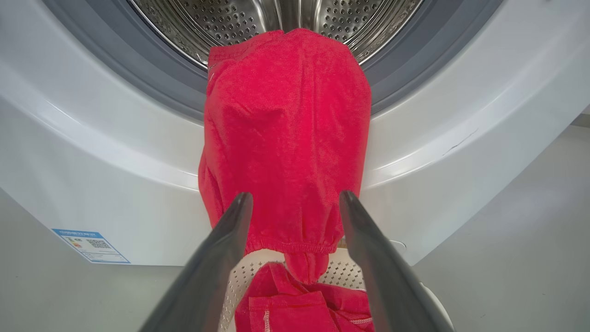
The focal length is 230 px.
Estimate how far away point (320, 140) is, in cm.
18.9
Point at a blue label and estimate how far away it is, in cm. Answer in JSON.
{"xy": [90, 245], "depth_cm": 34.9}
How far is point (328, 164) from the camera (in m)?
0.197
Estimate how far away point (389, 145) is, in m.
0.233
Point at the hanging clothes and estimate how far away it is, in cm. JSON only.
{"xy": [285, 129], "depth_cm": 17.7}
